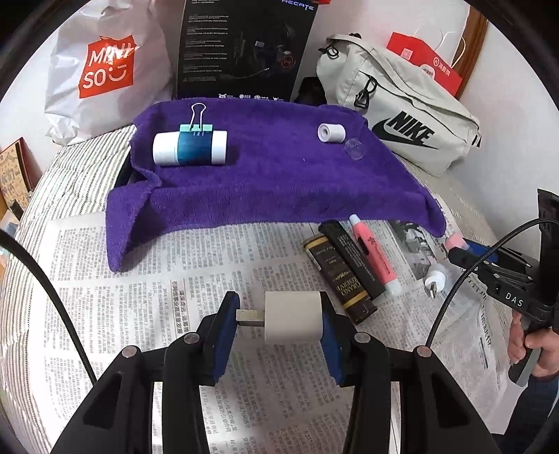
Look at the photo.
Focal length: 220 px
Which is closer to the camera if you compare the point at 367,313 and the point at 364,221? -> the point at 367,313
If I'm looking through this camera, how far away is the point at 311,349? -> 13.0 cm
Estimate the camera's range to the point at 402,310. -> 16.0 cm
